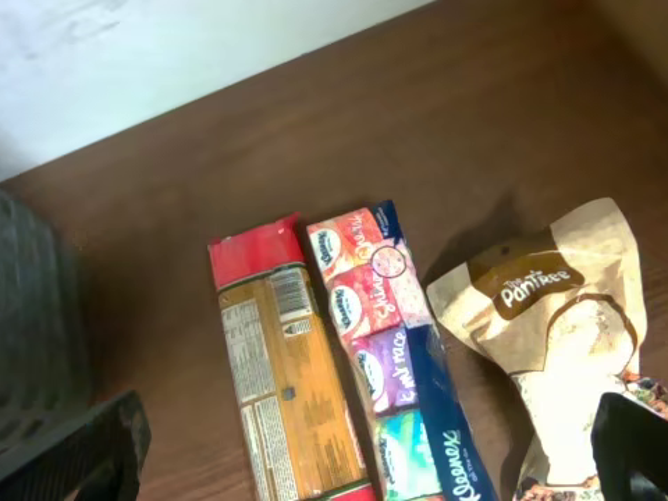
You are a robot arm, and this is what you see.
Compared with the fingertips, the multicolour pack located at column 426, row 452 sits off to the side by 1.3 in right.
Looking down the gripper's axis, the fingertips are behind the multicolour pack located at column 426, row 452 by 5.2 in.
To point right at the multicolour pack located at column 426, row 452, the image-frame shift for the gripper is down.
